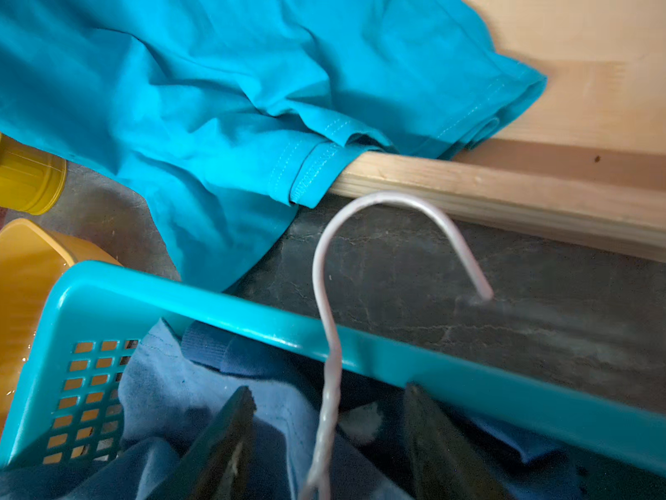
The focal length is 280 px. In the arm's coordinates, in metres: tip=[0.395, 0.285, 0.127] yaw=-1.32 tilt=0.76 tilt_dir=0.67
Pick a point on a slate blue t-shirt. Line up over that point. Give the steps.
Slate blue t-shirt: at (219, 103)
Going straight down, the gripper lands at: (326, 405)
Offset right in the picture ≈ -0.115 m
Offset up in the picture ≈ 0.181 m
Picture right, in the arm's axes = (cos(yaw), sin(yaw)) = (cos(-1.32), sin(-1.32)) = (0.248, -0.969)
Picture up, in the arm's axes = (-sin(yaw), cos(yaw)) = (0.969, 0.248)
Move = offset right * picture right + offset up * picture up = -0.115 * (0.248, -0.969) + 0.181 * (0.969, 0.248) = (0.147, 0.156) m
Goal = tip + move = (0.395, 0.285) + (0.147, 0.156) = (0.542, 0.441) m
Distance to move = sqrt(0.147^2 + 0.156^2) = 0.214 m
Already lined up (within 0.02 m)? 0.214 >= 0.02, so no
